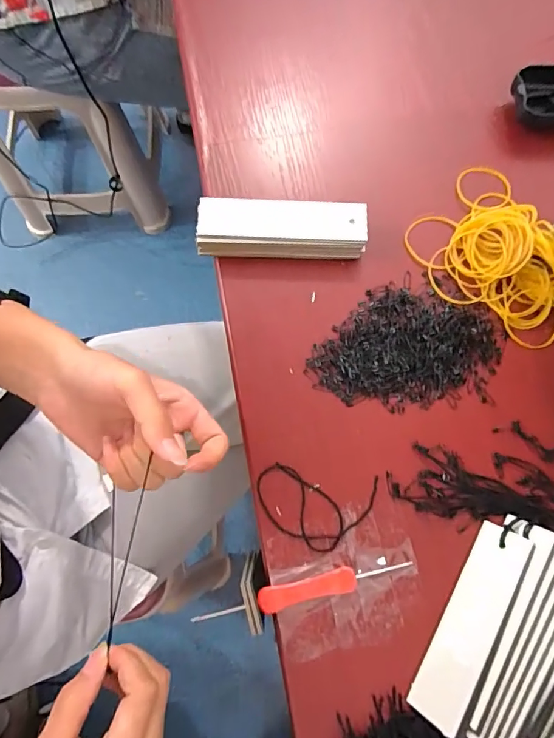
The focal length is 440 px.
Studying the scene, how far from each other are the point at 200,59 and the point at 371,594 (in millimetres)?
552

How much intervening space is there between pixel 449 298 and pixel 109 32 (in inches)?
26.75

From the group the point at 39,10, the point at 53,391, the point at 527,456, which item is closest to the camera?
the point at 53,391

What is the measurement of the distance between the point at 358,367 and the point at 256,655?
852mm

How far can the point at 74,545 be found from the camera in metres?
0.417

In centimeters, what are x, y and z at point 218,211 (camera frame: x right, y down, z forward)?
(-4.5, -12.0, 33.9)

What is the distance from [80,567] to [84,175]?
4.103 ft

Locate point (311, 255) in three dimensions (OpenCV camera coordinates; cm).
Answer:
(2.7, -9.0, 35.1)

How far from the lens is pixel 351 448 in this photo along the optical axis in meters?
0.324

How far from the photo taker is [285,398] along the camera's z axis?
13.11 inches

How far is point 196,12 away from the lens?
454 mm

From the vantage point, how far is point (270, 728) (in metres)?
0.890

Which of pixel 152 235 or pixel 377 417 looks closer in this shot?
pixel 377 417

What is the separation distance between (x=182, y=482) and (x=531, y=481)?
1.113 ft

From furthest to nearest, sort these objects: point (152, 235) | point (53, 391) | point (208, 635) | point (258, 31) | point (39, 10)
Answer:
point (152, 235), point (208, 635), point (39, 10), point (258, 31), point (53, 391)

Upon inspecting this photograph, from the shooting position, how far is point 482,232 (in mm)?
348

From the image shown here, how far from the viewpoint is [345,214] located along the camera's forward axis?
1.107 feet

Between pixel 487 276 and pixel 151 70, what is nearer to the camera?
pixel 487 276

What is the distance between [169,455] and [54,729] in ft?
0.549

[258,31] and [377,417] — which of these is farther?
[258,31]

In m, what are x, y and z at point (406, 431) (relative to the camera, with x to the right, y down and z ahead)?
(0.095, 0.046, 0.327)

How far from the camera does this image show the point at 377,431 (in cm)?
32.7

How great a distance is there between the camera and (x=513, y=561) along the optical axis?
0.295 metres
